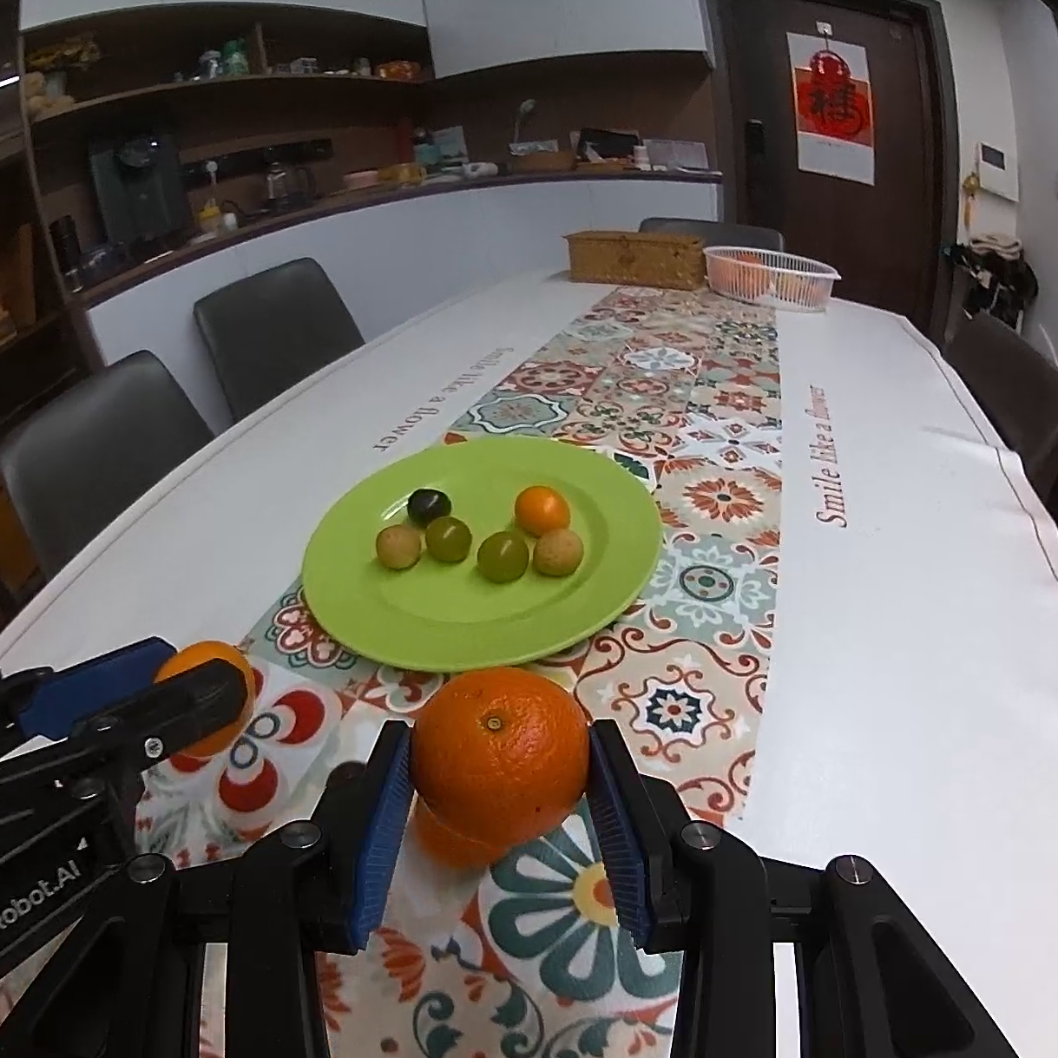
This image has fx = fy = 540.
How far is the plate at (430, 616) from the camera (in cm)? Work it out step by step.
Real span ≈ 21.3 cm
Edges: (302, 576), (660, 530)
Span in the image = √((660 − 302)² + (576 − 530)²) = 361 px
Depth = focal length × real span / span in the image = 540 × 21.3 / 361 = 31.9 cm
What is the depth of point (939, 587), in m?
0.261
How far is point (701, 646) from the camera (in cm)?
26.0
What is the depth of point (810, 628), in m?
0.257
